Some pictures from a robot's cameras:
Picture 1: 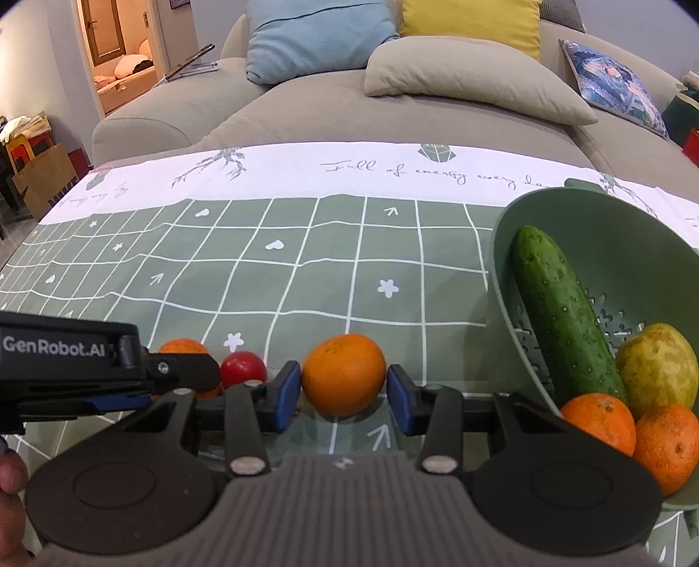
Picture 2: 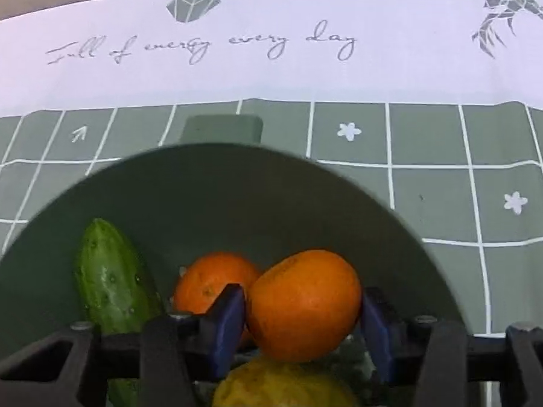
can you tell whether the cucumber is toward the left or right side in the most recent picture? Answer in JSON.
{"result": "left"}

